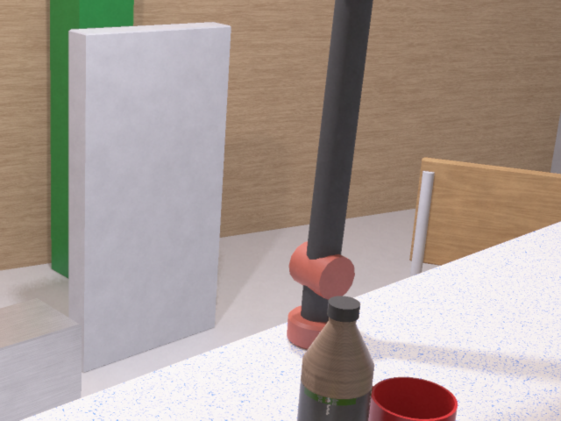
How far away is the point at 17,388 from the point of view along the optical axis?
6.812 feet

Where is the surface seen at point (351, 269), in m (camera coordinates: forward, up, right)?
(1.209, -0.076, 0.090)

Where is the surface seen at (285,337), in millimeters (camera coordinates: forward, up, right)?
(1254, -168, 6)

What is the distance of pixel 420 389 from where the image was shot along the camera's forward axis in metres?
1.008

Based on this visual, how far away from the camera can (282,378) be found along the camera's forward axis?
1.147m

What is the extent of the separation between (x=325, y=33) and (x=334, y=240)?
3006 millimetres

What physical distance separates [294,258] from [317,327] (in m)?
0.094

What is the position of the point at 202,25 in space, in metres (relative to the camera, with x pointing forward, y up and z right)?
(2.884, 0.562, -0.236)

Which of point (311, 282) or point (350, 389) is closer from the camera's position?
point (350, 389)

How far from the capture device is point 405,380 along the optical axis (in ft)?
3.302

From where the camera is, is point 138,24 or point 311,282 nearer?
point 311,282

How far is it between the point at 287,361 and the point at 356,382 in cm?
32.9

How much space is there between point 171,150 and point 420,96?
1.915 metres

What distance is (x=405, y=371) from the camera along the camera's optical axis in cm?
118.7

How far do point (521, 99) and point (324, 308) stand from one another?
391.2 cm

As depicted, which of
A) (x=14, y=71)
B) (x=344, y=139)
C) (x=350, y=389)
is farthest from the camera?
(x=14, y=71)

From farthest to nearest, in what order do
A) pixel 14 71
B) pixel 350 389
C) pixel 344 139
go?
pixel 14 71
pixel 344 139
pixel 350 389

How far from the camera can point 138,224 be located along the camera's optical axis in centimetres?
288.5

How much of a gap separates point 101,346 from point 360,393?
2148 mm

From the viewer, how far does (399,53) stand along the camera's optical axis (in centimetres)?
434.2

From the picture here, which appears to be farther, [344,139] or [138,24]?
[138,24]

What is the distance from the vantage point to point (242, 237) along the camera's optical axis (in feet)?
13.566

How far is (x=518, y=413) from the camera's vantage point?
1107 millimetres
